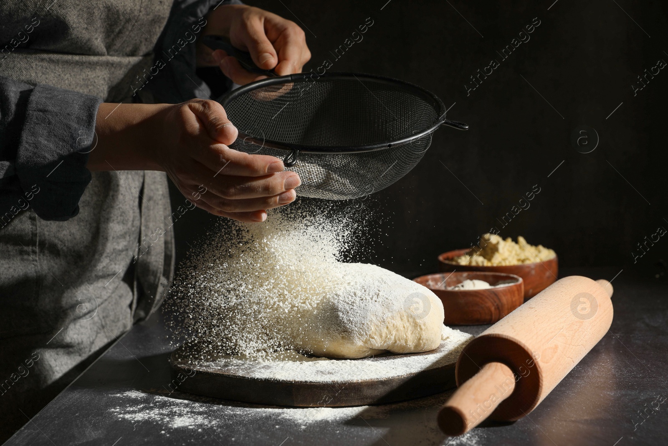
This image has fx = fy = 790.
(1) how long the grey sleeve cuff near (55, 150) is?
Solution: Approx. 11.4 centimeters.
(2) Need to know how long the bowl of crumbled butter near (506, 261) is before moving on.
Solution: Approx. 15.4 centimeters.
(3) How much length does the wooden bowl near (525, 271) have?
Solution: Approx. 15.0 centimeters.
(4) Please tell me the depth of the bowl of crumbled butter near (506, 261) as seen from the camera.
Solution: Approx. 104.0 centimeters.
